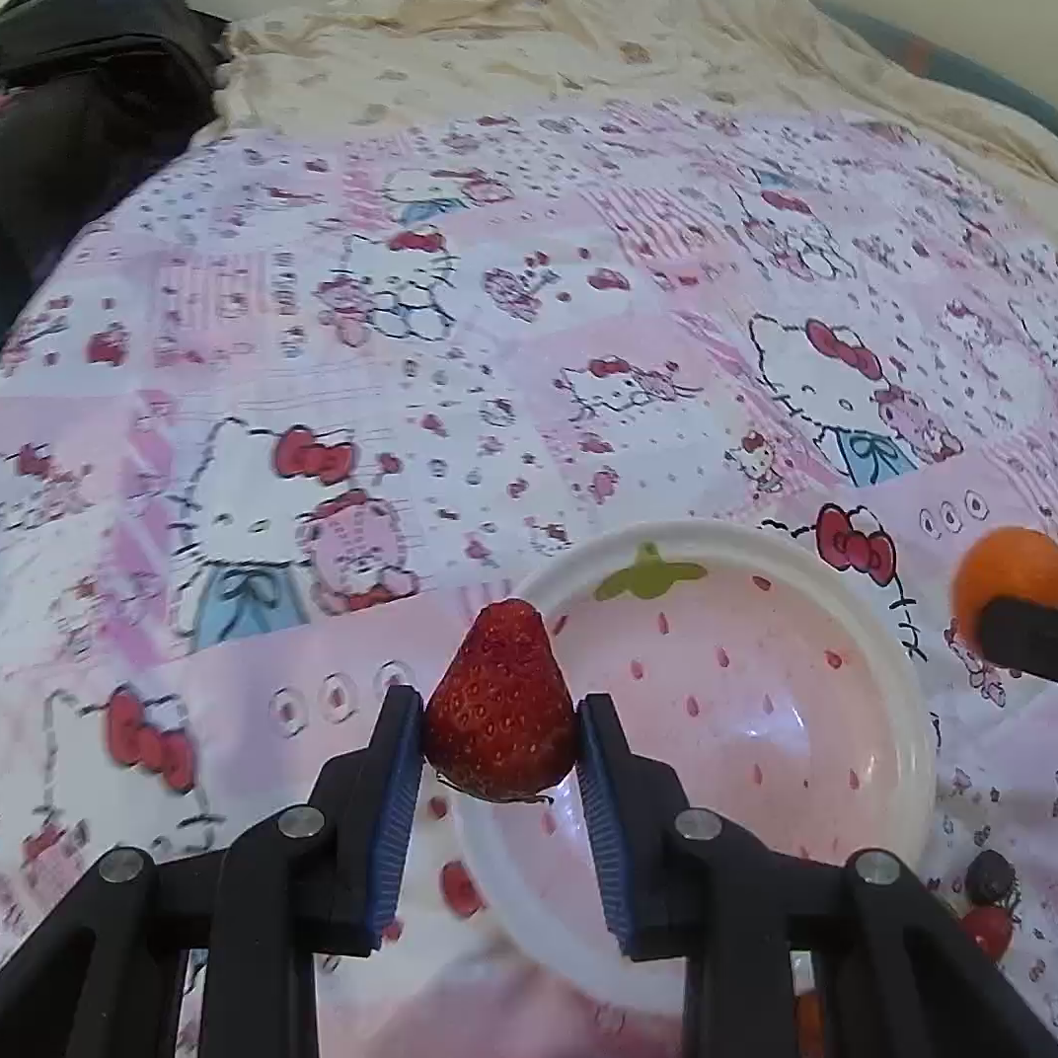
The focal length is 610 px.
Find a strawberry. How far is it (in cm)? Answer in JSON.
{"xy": [500, 738], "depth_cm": 10.6}
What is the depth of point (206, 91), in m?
0.678
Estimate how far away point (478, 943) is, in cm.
17.8
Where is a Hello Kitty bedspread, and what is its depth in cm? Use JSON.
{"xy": [308, 400], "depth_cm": 30.7}
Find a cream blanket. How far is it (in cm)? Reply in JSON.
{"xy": [484, 35], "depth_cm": 84.6}
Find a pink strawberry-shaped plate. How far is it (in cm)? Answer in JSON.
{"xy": [741, 662], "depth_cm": 24.7}
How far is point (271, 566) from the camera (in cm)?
24.1
